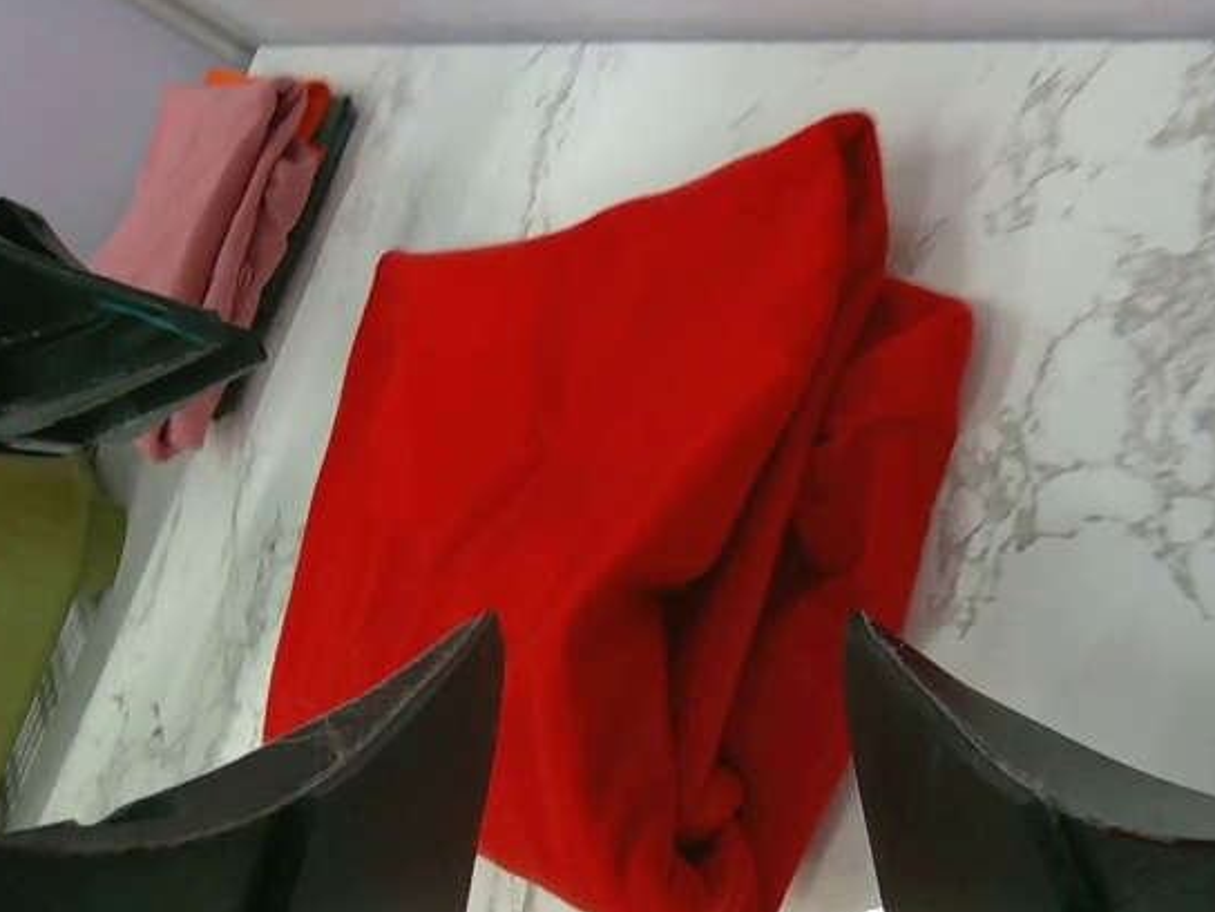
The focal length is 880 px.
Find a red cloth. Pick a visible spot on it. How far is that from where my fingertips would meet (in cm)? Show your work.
Where the fingertips would meet: pixel (670, 643), depth ≈ 14.9 cm
Red cloth: pixel (653, 430), depth ≈ 21.8 cm
Ahead = object depth - fingertip depth = 21.8 - 14.9 = 6.9 cm
Right of the fingertips ≈ -0.5 cm
Down from the fingertips ≈ -4.3 cm
Distance = sqrt(ahead^2 + right^2 + down^2) = sqrt(6.9^2 + (-0.5)^2 + (-4.3)^2) = 8.1 cm
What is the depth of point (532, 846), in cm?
18.9
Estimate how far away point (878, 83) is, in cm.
24.4
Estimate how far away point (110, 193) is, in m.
0.714
